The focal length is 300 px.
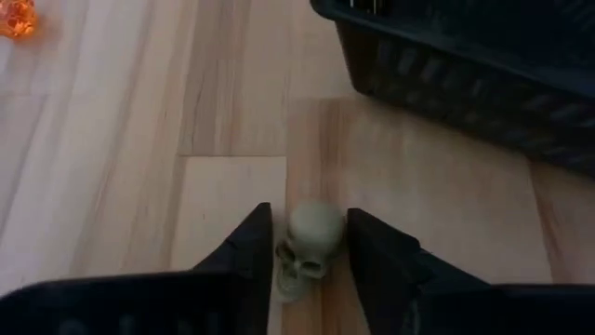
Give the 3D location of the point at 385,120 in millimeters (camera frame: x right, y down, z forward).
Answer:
(34, -20, 121)

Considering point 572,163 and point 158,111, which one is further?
point 158,111

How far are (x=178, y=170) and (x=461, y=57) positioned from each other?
0.104 m

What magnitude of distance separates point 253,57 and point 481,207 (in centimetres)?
11.0

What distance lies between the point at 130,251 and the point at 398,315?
0.319ft

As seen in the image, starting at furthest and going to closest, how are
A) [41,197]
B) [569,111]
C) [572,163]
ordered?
[41,197] → [572,163] → [569,111]

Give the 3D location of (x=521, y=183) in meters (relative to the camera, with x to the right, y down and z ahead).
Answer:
(0.083, 0.005, 0.111)

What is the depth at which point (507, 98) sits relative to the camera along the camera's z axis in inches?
3.13

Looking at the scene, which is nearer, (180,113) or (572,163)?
(572,163)

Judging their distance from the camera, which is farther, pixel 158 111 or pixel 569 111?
pixel 158 111

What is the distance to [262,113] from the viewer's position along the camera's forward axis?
12.5cm

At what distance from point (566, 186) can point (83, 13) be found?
0.731 feet

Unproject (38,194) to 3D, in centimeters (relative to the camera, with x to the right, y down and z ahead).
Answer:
(-10.6, 1.0, 12.1)

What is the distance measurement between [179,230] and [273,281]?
4.1cm

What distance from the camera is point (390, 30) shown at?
0.230 ft

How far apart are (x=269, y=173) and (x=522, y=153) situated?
0.306 ft

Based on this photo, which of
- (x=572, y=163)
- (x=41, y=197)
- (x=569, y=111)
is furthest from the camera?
(x=41, y=197)

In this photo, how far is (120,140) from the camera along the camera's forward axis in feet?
0.412

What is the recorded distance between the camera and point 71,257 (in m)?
0.114

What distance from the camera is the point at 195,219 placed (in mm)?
115

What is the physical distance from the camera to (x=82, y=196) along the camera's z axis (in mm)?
120

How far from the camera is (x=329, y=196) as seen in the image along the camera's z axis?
0.375ft

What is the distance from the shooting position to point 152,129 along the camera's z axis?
126mm
